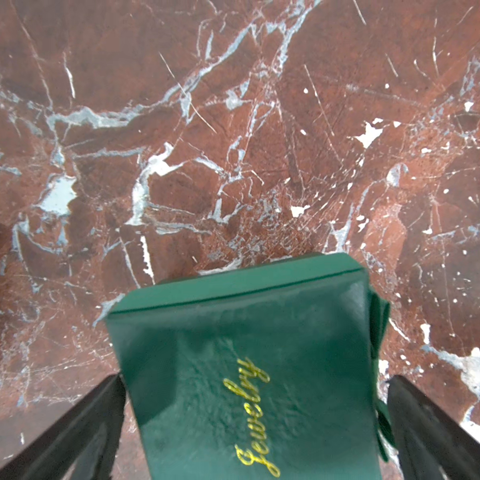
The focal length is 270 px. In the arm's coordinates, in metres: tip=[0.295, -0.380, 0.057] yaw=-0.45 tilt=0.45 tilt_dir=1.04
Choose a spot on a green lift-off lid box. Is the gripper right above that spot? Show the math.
Green lift-off lid box: pixel (250, 353)
Spot straight below the gripper: (258, 391)
Error right in the picture ≈ -0.003 m
Error up in the picture ≈ 0.016 m
Picture right, in the arm's axes = (cos(yaw), sin(yaw)) = (cos(-0.45), sin(-0.45)) = (0.900, -0.435)
Picture up, in the arm's axes = (-sin(yaw), cos(yaw)) = (0.435, 0.900)
Move = error right * picture right + error up * picture up = -0.003 * (0.900, -0.435) + 0.016 * (0.435, 0.900) = (0.004, 0.016) m
Goal = tip + move = (0.295, -0.380) + (0.004, 0.016) = (0.299, -0.364) m
Length of the move = sqrt(0.004^2 + 0.016^2) = 0.016 m
Lined up (within 0.02 m)? 0.016 < 0.02, so yes
